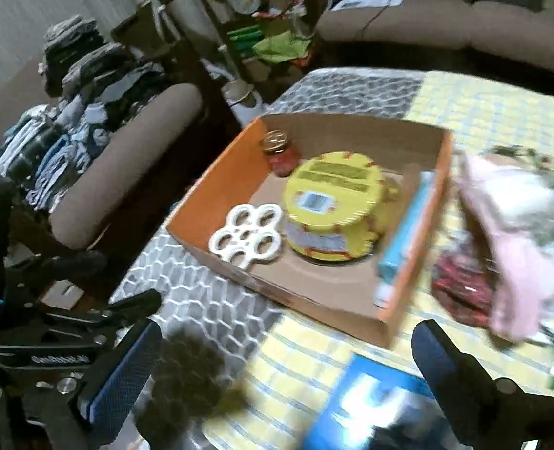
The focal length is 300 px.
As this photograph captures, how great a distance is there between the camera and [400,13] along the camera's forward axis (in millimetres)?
850

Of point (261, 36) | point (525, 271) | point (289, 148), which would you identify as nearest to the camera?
point (525, 271)

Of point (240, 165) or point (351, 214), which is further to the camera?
point (240, 165)

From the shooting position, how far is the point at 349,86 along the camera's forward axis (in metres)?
0.603

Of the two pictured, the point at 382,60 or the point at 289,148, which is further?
the point at 382,60

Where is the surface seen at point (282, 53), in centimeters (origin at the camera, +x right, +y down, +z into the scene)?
(2.4, -86.9, 135.5)

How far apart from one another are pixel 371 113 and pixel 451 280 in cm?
36.8

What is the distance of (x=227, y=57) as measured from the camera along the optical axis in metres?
1.322

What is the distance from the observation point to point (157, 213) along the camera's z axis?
1.033m

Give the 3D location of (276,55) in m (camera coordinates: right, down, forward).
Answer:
(-0.008, -0.869, 1.376)

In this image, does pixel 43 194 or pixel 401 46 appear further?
pixel 401 46

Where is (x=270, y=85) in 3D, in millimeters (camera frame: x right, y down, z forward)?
(-42, -828, 1663)

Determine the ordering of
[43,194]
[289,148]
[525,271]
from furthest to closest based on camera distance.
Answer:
[43,194] > [289,148] > [525,271]

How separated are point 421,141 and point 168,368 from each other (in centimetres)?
44.5

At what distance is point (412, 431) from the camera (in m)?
0.176

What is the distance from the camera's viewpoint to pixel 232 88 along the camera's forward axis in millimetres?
1311

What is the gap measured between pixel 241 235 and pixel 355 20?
1.030m

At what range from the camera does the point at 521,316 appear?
0.595 ft

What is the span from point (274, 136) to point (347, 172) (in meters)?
0.155

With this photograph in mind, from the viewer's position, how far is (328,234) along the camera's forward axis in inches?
13.33

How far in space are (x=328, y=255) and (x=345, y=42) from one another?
1.061 m

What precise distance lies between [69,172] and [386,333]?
0.999m

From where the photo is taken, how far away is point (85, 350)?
0.426ft
